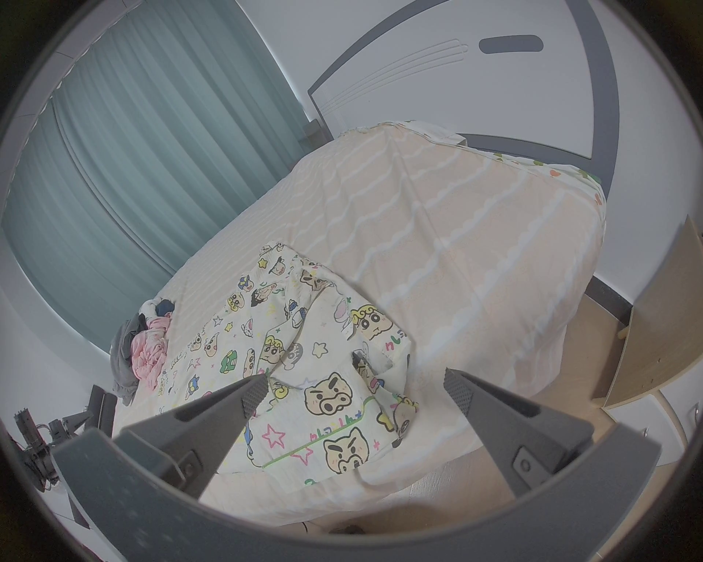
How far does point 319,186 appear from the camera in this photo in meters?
0.539

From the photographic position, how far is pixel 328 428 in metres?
0.157

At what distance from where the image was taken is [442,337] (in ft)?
0.567

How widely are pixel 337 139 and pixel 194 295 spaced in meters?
0.886

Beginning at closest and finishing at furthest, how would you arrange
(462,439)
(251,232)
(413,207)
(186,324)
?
(462,439)
(413,207)
(186,324)
(251,232)

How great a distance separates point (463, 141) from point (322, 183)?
401mm

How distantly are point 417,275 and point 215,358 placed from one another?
15.56 inches

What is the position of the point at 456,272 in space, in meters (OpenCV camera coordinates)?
(0.122, -0.010, 0.201)

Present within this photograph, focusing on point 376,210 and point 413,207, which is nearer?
point 413,207

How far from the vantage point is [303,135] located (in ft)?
4.471

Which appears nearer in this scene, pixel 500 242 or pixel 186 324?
pixel 500 242

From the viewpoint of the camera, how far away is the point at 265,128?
1.189 m

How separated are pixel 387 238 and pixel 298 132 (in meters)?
1.681

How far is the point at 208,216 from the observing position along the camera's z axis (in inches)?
49.88

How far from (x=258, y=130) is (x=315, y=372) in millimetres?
1760

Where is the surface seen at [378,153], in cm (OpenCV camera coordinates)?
(7.0, -31.8, 41.4)

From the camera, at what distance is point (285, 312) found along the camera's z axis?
296 millimetres

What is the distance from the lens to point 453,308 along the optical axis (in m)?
0.181

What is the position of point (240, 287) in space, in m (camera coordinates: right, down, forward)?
(-0.241, 0.014, 0.377)

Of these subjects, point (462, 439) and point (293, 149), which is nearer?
point (462, 439)

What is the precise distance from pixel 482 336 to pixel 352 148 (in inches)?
21.36

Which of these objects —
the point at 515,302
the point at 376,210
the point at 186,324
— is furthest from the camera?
the point at 186,324

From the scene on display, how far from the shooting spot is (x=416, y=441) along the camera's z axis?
13.6cm
